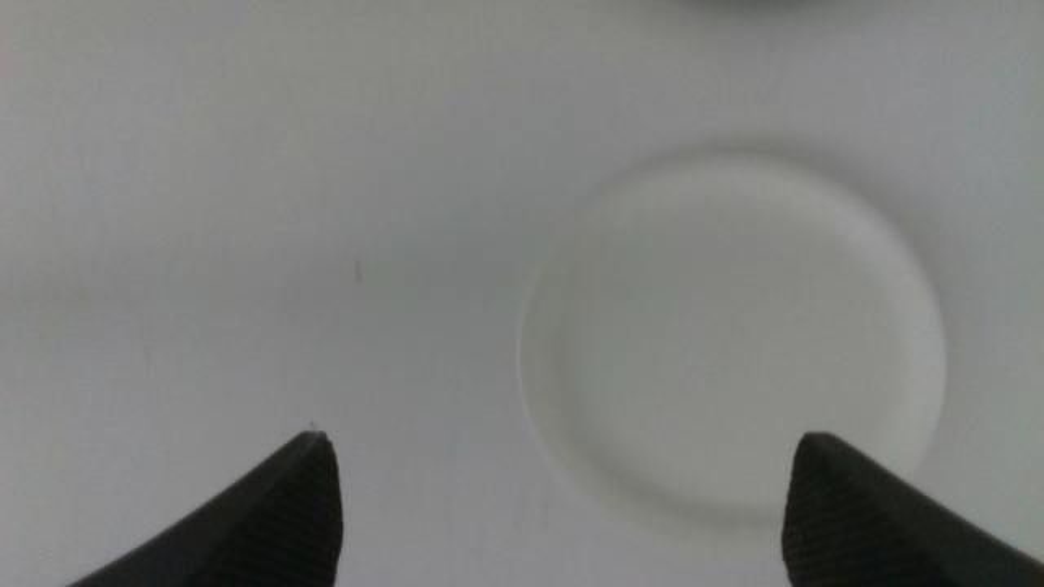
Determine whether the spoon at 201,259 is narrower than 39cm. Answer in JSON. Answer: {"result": null}
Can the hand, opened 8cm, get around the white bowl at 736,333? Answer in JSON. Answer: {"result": false}
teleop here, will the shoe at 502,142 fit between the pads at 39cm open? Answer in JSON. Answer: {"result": null}
